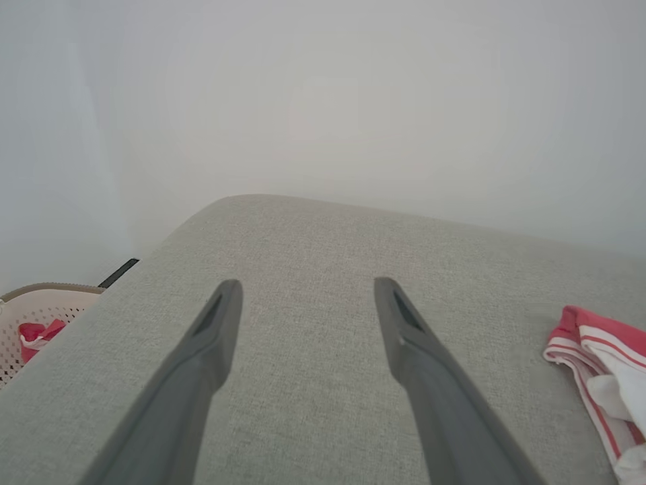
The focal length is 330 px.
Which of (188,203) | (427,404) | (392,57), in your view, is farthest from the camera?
(188,203)

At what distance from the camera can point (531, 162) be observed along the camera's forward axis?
0.53m

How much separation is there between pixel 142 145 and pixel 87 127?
0.12 meters

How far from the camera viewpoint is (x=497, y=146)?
52.9cm

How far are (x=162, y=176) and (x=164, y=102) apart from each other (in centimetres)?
16.5

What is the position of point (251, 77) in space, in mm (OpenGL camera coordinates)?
(-119, 273, -541)

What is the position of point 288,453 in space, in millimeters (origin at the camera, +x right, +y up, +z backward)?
(-21, -125, -199)

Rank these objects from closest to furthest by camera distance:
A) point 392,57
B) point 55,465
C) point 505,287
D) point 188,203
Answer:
1. point 55,465
2. point 505,287
3. point 392,57
4. point 188,203

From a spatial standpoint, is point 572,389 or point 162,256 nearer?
point 572,389

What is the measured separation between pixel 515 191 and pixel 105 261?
2.973 ft

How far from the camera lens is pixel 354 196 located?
2.047 ft

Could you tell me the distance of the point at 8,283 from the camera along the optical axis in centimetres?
58.5

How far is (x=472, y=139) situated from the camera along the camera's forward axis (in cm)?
53.1

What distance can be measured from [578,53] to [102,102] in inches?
31.68

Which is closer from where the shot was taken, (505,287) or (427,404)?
(427,404)

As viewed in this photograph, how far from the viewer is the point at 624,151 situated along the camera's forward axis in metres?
0.50

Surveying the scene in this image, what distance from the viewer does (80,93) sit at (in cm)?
61.6

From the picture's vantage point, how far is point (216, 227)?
15.88 inches

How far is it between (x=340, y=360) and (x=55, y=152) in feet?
2.25

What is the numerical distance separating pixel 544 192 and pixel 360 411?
516mm

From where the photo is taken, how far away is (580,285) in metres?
0.32

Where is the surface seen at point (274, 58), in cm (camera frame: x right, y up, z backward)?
(-7.8, 29.1, -51.7)

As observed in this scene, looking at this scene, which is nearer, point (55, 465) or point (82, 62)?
point (55, 465)
